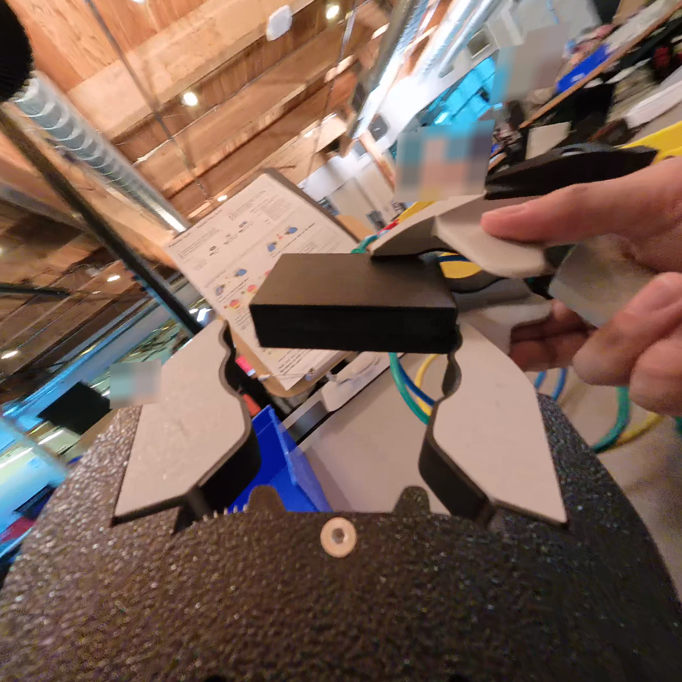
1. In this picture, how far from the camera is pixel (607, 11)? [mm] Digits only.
4111
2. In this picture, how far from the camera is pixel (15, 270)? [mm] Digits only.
3568
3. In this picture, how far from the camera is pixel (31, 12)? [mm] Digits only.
1955
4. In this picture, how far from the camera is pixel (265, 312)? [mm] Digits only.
117
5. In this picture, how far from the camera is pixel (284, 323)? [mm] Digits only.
119
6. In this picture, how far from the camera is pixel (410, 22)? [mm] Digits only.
3611
